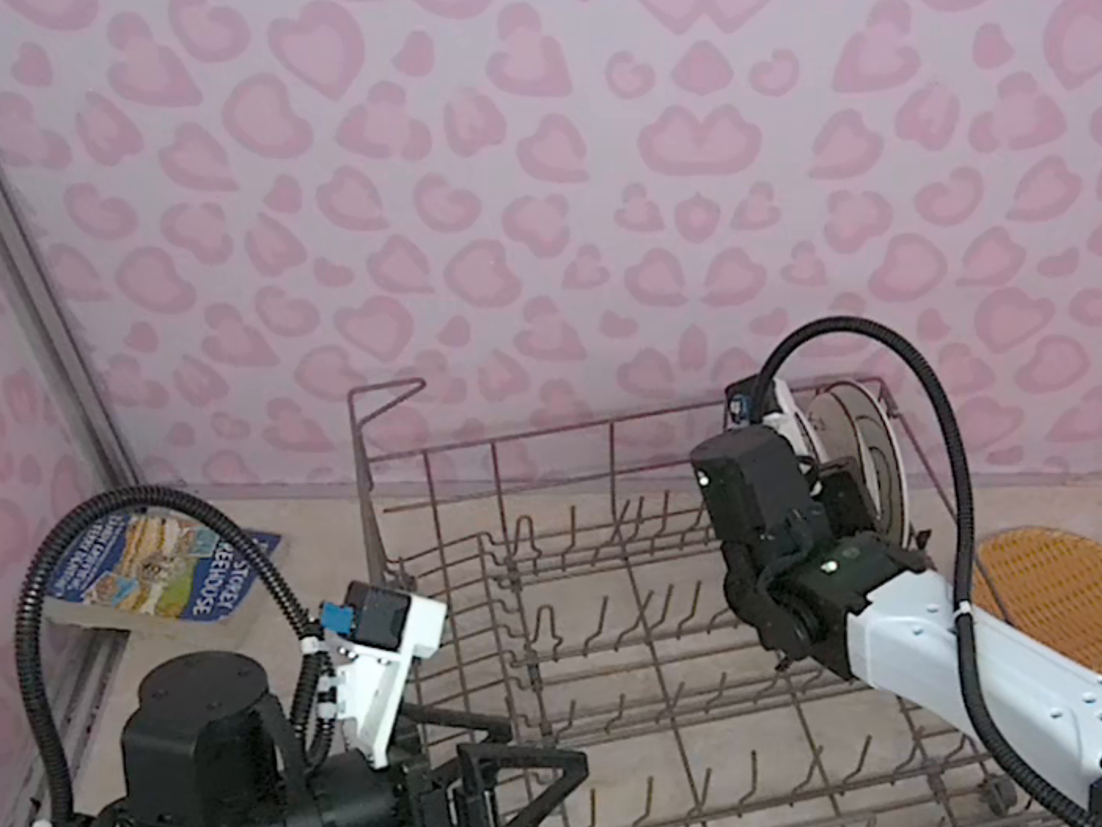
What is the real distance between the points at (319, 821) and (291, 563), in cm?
63.1
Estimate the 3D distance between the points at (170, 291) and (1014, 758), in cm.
86.0
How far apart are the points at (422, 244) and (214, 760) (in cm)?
65.0
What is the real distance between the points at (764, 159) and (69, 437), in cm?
71.9
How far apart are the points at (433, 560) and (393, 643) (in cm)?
51.0
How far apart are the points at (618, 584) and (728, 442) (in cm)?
36.8
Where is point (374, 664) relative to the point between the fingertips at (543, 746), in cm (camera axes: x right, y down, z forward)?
-8.2, -5.1, -6.5
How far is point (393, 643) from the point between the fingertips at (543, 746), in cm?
11.7
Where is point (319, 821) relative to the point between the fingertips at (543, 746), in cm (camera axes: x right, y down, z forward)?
-10.4, 2.5, -9.1
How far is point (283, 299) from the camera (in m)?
1.086
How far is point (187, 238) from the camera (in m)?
1.037
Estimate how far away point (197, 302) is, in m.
1.089
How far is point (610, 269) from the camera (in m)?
1.073
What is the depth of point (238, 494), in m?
1.243
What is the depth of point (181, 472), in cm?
125.5
